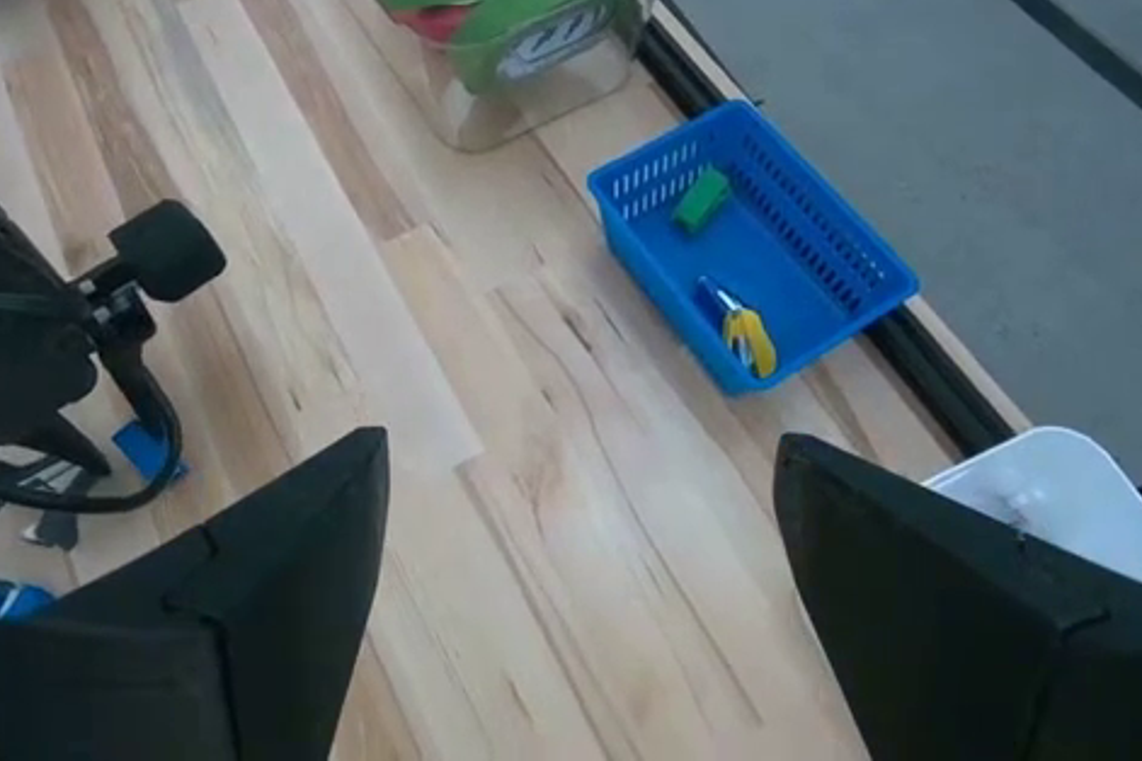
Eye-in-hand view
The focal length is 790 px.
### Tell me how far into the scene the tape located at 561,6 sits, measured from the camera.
Looks like 43.1 centimetres.

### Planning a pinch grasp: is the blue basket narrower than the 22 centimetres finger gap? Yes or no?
yes

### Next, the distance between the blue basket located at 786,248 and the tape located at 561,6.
Around 19.5 centimetres.

